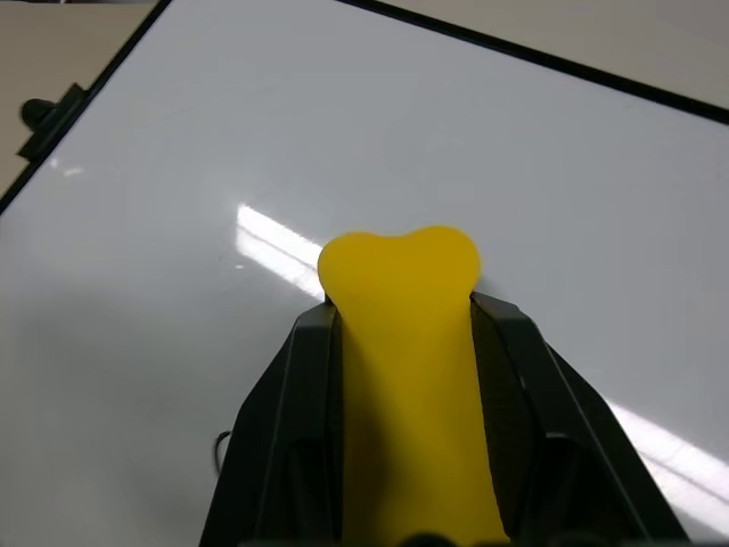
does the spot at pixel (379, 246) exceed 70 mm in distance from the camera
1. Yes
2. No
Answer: 1
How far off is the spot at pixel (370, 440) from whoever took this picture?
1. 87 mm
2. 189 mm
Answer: 1
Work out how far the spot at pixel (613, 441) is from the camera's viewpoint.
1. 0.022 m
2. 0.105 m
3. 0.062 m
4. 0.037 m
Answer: 3
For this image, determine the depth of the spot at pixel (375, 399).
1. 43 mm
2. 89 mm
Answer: 2
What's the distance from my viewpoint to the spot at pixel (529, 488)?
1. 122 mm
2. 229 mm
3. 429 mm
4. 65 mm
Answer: 4
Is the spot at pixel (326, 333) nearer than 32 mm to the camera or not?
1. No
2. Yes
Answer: 1
